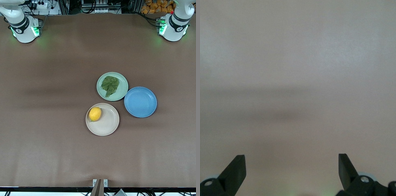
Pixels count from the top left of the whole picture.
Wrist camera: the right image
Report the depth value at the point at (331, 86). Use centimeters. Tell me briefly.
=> Estimated at 59.3cm.
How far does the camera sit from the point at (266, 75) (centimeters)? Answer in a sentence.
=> The point at (266, 75) sits about 60.8cm away.
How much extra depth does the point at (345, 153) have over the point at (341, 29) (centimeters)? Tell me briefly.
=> Roughly 8.5cm.
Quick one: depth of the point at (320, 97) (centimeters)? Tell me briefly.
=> 60.4cm.
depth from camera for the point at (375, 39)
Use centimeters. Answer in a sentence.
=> The depth is 54.8cm.
